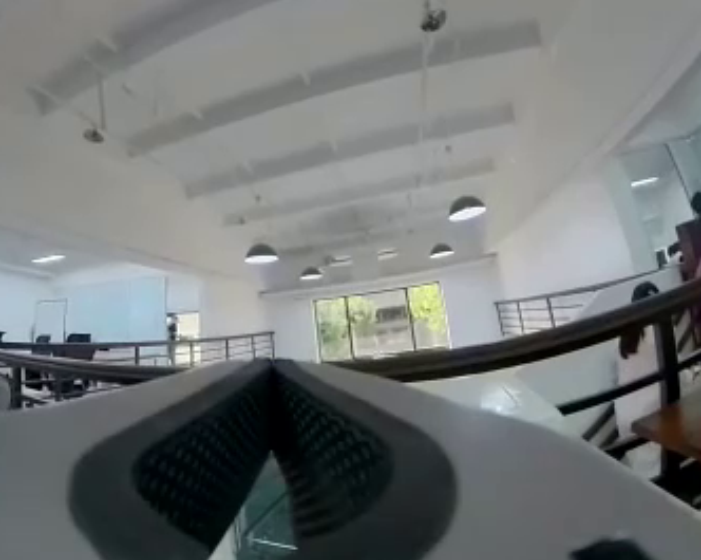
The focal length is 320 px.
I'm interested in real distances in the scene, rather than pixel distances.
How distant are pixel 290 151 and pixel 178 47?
245.8cm

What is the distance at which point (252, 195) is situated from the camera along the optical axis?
17.608 ft

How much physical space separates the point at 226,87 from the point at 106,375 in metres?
3.127

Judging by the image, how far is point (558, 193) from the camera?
12.784 ft

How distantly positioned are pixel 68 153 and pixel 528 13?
5.776 meters

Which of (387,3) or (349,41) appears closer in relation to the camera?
(387,3)

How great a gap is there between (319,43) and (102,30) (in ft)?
6.802

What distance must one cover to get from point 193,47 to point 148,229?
125.08 inches

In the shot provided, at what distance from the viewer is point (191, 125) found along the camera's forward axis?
3.283m

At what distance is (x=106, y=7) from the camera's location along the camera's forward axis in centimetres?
140.0

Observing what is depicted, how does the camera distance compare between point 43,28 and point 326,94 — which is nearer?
point 43,28

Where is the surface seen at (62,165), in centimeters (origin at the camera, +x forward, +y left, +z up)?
(283.6, 367.0, 131.1)

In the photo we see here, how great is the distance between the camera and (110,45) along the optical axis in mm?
1749

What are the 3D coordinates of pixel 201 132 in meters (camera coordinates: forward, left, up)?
(3.319, 1.810, 1.795)

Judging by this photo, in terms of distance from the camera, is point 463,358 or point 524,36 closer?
point 463,358

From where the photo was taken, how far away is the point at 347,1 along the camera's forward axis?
2.111 metres

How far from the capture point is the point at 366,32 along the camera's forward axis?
2.537 meters

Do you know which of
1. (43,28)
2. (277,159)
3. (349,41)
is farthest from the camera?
(277,159)

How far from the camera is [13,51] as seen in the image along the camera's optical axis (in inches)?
51.87

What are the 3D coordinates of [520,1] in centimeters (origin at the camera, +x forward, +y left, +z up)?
(227.8, -184.2, 254.4)

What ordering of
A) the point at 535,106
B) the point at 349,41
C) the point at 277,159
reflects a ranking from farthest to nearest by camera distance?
the point at 277,159
the point at 535,106
the point at 349,41

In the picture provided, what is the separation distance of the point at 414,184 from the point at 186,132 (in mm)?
3906

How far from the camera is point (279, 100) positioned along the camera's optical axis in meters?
3.158
